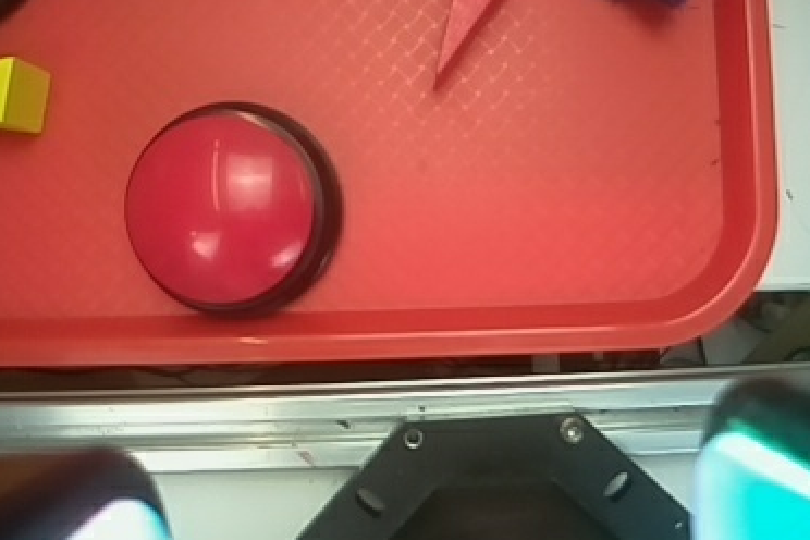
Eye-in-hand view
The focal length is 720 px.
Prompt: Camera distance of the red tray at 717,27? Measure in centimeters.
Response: 30.0 cm.

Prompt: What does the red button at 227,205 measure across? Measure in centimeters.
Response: 7.8 cm.

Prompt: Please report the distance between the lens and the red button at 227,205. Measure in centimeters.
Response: 26.2 cm.

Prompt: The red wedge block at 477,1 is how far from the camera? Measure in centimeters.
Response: 27.7 cm.

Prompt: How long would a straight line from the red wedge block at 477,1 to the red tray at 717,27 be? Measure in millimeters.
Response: 105 mm.

